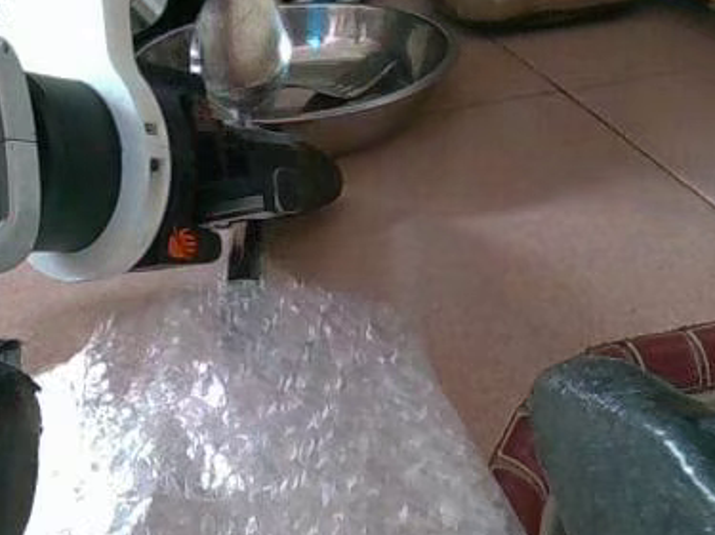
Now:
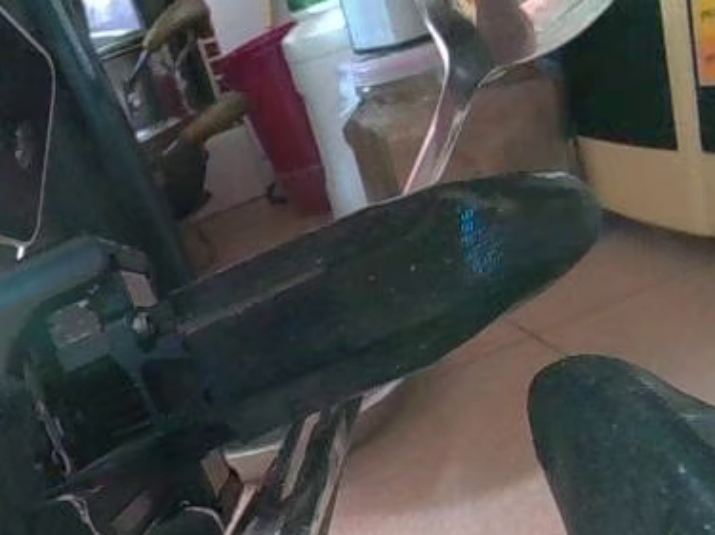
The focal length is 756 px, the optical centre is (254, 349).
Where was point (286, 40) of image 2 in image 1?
out of view
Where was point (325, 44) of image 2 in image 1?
out of view
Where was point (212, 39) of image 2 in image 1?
out of view
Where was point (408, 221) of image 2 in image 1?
moved
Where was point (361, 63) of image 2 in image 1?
out of view
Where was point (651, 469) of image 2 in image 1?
on the gripper
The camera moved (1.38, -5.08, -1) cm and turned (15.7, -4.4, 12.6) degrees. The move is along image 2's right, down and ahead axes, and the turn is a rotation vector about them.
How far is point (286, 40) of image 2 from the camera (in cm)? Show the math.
In image 1: out of view, so can't triangulate
Depth ≈ 58.0 cm
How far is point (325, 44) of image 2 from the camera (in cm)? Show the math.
In image 1: out of view, so can't triangulate
Depth ≈ 54.2 cm
